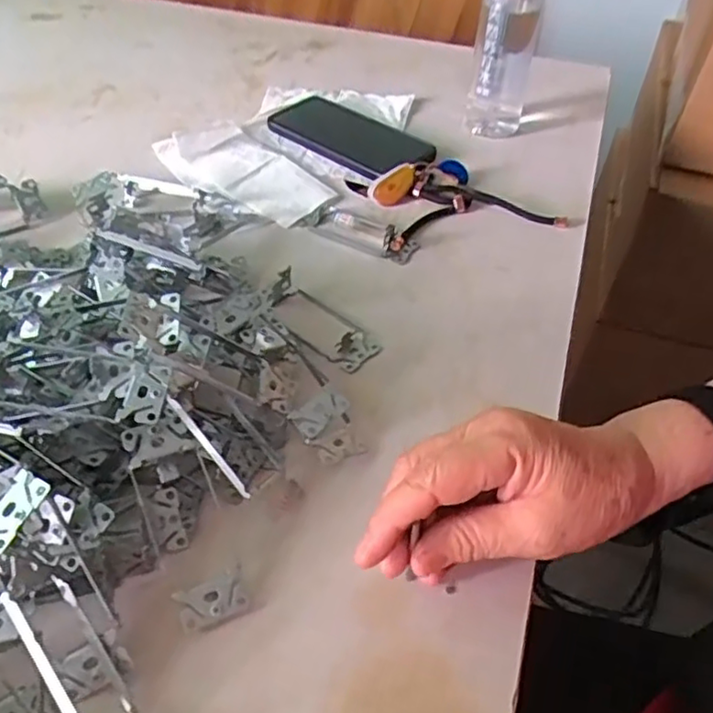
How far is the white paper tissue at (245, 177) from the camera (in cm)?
58.6
